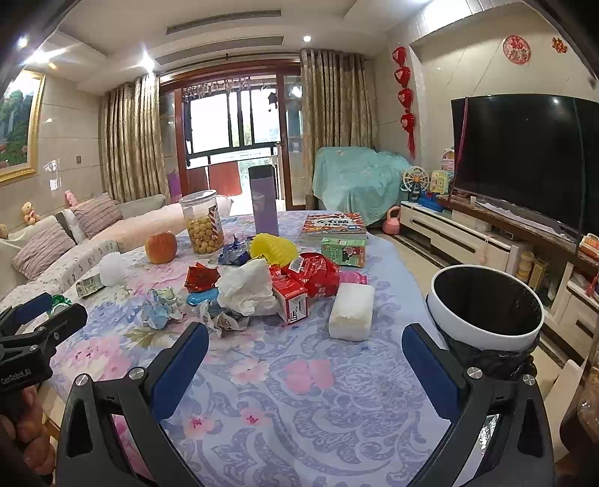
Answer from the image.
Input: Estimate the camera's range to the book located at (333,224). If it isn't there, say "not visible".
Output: 550 mm
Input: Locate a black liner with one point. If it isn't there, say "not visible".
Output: (486,306)
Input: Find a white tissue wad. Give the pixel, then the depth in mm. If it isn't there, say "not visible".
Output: (246,286), 268 mm
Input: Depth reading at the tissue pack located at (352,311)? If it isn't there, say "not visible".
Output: 248 mm
